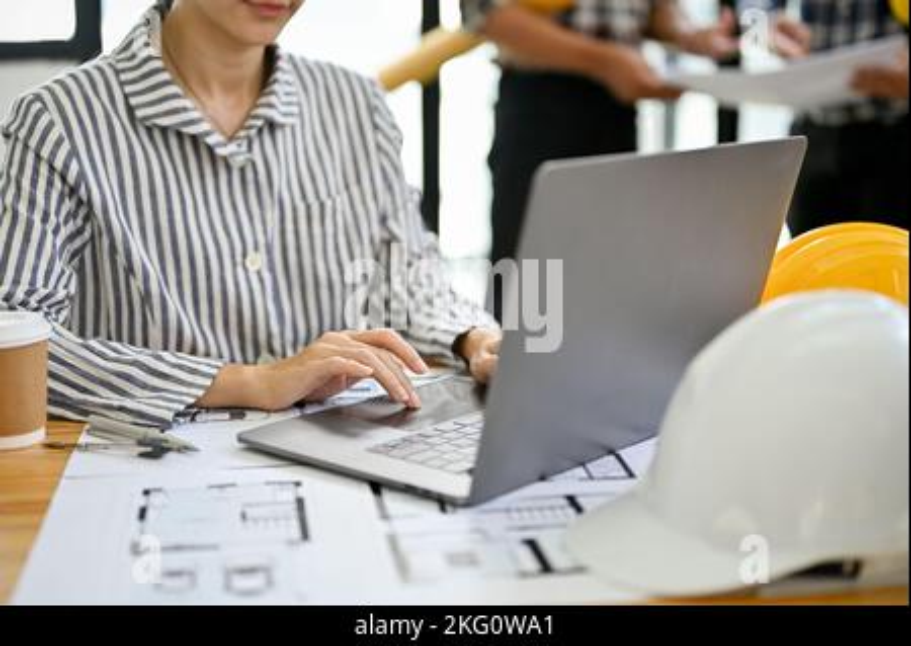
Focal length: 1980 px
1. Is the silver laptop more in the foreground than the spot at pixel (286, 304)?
Yes
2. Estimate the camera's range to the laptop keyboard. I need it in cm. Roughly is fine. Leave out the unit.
166
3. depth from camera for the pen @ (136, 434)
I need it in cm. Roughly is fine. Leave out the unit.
172
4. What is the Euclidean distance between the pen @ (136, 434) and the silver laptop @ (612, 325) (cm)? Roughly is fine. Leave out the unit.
45
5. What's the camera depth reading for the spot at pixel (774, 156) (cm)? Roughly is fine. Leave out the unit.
165
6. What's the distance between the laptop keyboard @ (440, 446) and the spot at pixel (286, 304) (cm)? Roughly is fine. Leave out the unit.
54
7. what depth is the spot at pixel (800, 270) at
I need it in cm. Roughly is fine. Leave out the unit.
174
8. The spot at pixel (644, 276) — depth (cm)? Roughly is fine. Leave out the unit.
155
